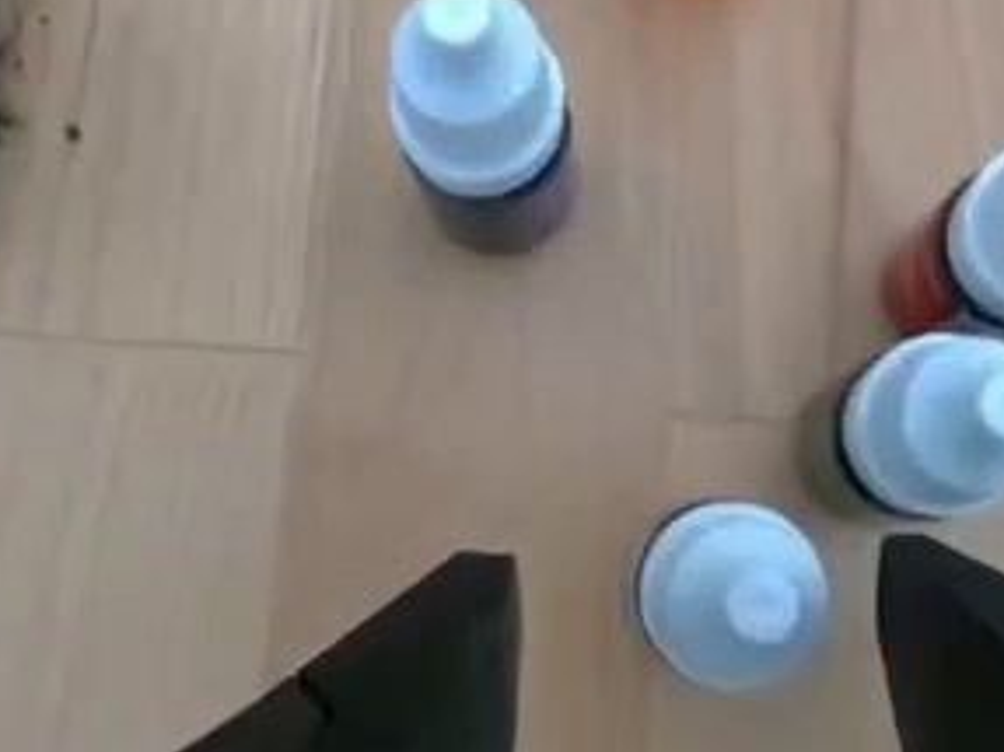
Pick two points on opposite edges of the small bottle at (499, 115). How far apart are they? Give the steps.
Actual size ≈ 1.7 cm
Edge pixels: (393, 121), (568, 112)
Size in pixels = √((568 − 393)² + (121 − 112)²) = 175 px
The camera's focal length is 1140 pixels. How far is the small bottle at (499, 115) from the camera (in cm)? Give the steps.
Distance = focal length × actual size ÷ size in pixels = 1140 × 1.7 ÷ 175 = 11.1 cm
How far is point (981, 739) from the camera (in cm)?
8.2
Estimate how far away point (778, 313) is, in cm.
14.2
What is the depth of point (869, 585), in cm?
13.8
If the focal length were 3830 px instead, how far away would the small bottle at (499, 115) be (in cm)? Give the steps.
Distance = focal length × actual size ÷ size in pixels = 3830 × 1.7 ÷ 175 = 37.2 cm
